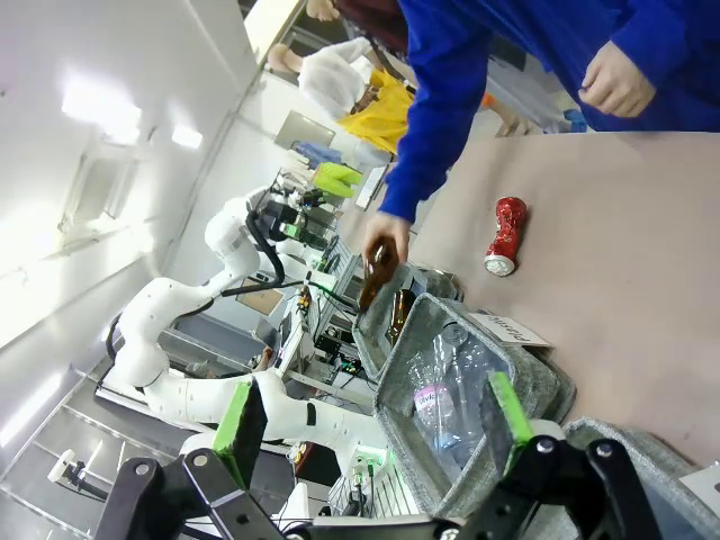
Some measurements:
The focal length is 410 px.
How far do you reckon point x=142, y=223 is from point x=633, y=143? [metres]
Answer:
about 4.567 metres
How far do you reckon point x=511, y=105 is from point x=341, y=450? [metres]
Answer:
about 1.808 metres
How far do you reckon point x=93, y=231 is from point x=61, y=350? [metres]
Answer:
about 1.180 metres
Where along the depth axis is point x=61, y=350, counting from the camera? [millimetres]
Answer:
about 3048 millimetres
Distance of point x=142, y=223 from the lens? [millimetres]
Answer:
about 4035 millimetres
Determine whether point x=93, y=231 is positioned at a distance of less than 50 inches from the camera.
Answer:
no
